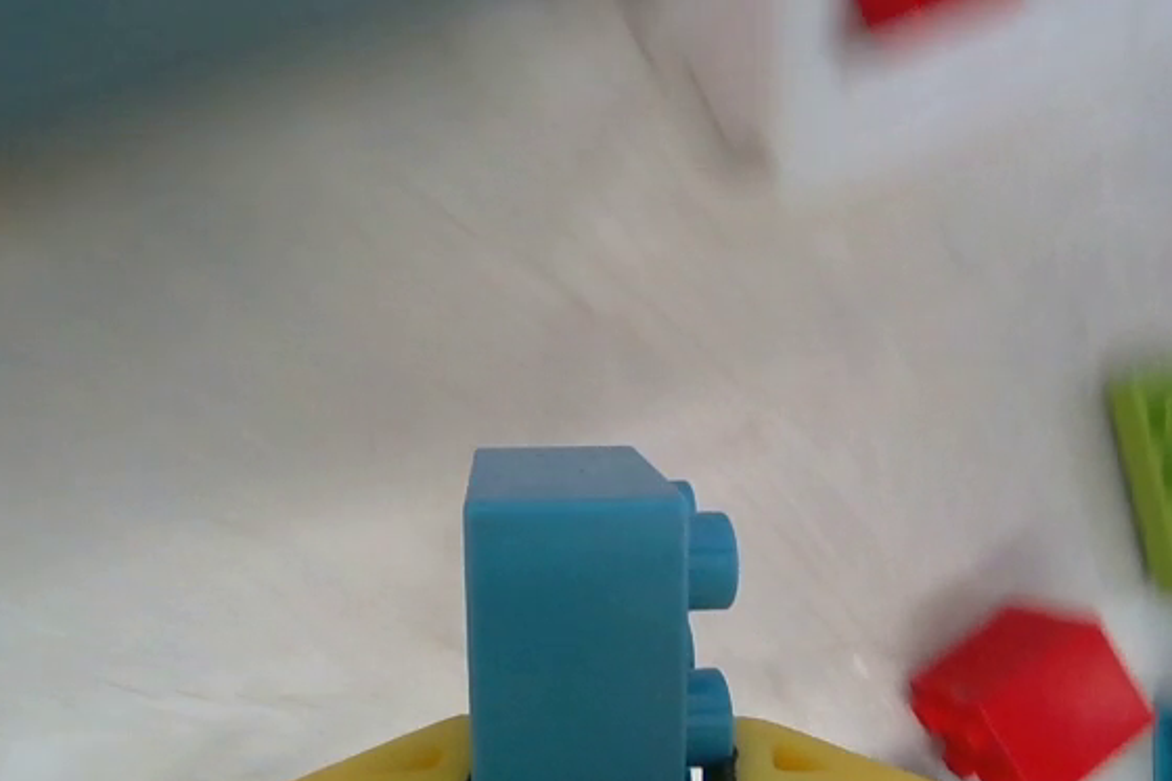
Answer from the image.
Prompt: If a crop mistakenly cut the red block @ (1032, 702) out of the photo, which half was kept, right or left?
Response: left

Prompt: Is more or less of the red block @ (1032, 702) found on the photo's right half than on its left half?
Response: more

